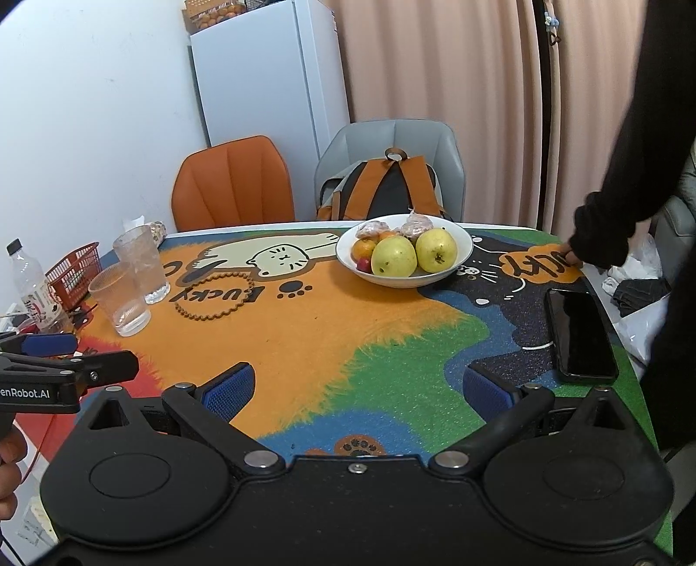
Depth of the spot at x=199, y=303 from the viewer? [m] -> It's roughly 0.480 m from the lens.
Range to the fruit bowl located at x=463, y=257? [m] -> Somewhere near 0.431 m.
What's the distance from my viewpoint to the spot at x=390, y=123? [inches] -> Around 37.8 in.
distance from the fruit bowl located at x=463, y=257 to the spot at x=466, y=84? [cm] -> About 129.9 cm apart.
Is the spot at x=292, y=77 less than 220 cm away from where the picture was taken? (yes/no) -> Yes.
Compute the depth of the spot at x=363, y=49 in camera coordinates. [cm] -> The depth is 127.5 cm.
